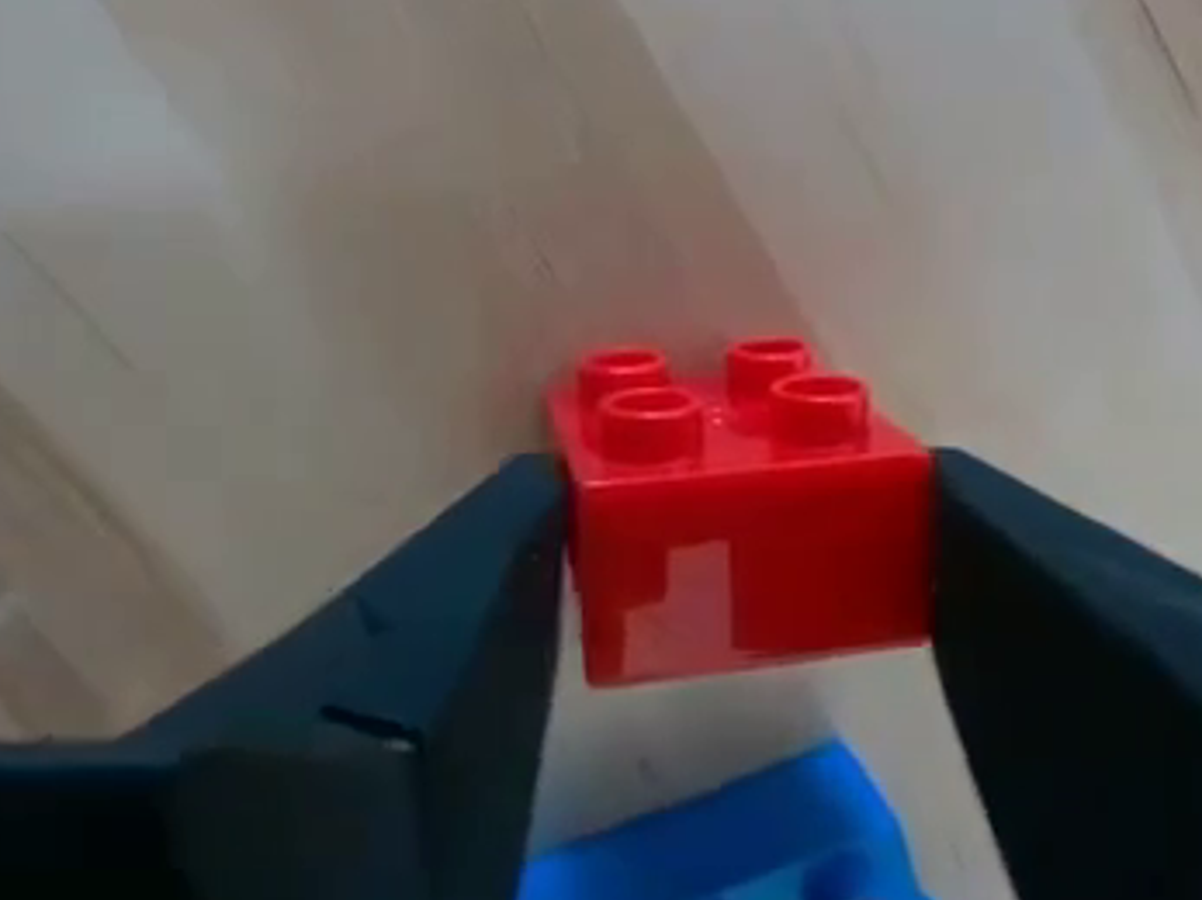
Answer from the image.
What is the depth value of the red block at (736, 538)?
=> 99 mm
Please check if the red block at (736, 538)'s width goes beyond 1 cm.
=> yes
